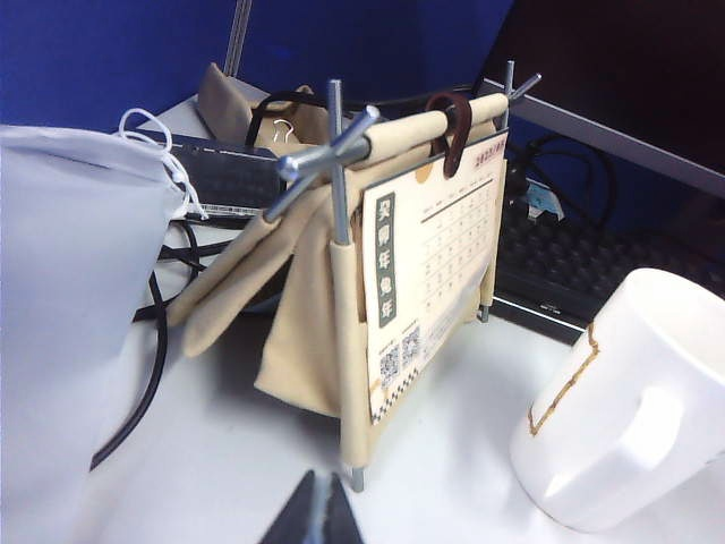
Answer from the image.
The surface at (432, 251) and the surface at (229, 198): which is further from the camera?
The surface at (229, 198).
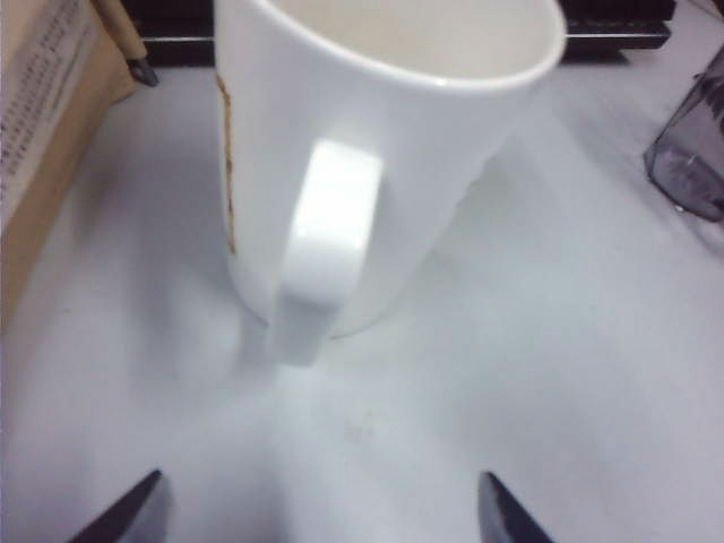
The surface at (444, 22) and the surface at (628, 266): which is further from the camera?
The surface at (628, 266).
